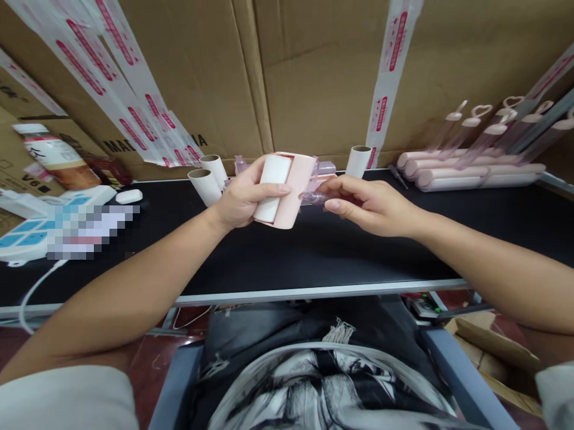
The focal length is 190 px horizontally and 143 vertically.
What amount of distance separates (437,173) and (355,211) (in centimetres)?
31.0

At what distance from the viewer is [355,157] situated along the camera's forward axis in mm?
416

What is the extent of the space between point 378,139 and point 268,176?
377 mm

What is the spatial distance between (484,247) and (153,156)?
0.634 metres

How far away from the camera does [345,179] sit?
212mm

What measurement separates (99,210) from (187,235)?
0.923ft

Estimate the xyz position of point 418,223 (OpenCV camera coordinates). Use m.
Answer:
(0.144, 0.013, 0.209)

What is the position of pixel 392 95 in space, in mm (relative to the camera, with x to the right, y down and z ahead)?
(209, -315, 375)

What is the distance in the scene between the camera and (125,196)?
431 millimetres

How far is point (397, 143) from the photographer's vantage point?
18.15 inches

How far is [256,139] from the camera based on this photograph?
0.431 meters

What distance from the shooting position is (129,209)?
0.387 meters

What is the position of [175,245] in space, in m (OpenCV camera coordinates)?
(-0.131, 0.047, 0.223)

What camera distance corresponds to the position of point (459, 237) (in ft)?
0.693

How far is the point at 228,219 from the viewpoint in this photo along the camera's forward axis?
220mm

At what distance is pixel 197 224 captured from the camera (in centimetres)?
22.9

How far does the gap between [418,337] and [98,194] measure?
2.648 feet
